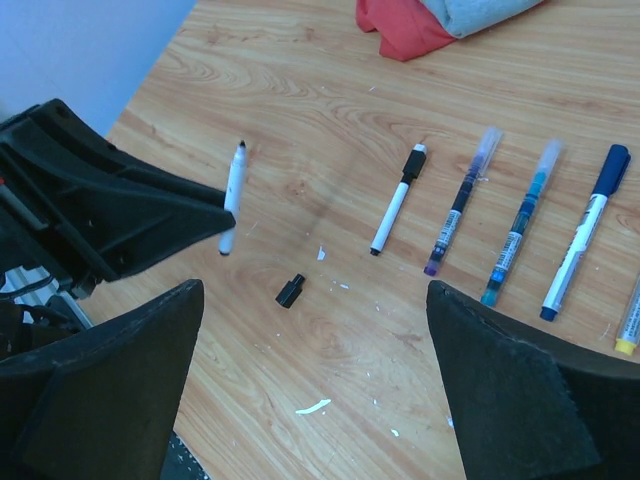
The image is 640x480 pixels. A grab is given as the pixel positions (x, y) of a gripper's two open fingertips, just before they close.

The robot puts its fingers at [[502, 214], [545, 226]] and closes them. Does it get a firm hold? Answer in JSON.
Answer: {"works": true}

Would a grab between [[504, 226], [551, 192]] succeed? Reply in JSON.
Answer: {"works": false, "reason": "slips"}

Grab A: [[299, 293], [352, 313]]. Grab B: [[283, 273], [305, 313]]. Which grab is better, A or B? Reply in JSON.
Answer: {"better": "B", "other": "finger_hits_object"}

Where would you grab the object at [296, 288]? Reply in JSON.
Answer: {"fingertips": [[282, 281], [305, 300]]}

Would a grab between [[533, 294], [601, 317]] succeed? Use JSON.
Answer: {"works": false, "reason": "off_balance"}

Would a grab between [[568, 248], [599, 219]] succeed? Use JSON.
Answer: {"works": false, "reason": "too_narrow"}

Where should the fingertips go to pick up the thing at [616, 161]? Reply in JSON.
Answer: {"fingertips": [[559, 226], [609, 241]]}

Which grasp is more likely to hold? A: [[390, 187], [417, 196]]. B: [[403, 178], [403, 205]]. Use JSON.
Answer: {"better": "A", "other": "too_narrow"}

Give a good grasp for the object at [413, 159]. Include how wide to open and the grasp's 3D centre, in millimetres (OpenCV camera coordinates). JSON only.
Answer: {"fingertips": [[384, 197], [414, 206]], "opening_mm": 31, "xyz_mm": [75, -33, 357]}

